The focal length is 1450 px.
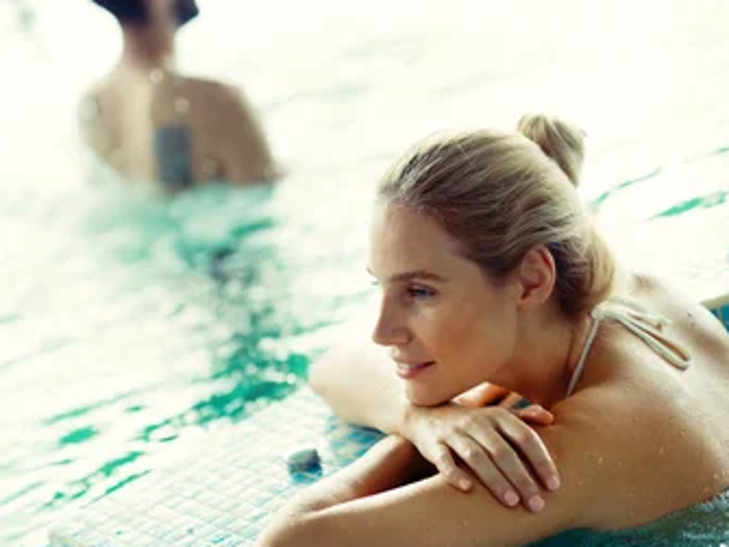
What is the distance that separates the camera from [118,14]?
586cm

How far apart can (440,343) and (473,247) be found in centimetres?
21

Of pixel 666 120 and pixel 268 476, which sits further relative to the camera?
pixel 666 120

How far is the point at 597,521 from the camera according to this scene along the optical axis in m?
2.80

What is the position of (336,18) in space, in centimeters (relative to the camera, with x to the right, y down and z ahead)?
(-21, -184, 1049)

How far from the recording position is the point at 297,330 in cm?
515

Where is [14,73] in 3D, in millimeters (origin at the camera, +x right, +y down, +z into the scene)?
(-2810, -1608, 11495)

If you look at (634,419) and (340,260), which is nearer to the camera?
(634,419)

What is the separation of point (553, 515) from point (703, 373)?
0.62 meters

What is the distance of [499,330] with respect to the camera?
285cm

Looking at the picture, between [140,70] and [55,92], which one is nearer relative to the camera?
[140,70]

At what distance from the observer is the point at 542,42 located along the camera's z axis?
8779 millimetres

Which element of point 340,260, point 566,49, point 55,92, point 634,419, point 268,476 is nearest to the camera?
point 634,419

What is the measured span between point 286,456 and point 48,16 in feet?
35.4

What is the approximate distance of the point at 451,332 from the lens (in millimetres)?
2803

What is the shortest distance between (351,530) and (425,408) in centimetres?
44

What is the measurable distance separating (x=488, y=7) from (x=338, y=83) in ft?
5.47

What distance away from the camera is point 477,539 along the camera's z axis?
2.65 m

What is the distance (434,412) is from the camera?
294 cm

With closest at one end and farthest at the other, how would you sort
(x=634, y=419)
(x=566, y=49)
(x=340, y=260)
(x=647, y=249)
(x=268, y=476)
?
(x=634, y=419) → (x=268, y=476) → (x=647, y=249) → (x=340, y=260) → (x=566, y=49)

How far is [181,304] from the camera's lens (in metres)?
5.60

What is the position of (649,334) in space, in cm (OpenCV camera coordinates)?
(59, 13, 302)

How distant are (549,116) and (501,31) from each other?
6.20 m
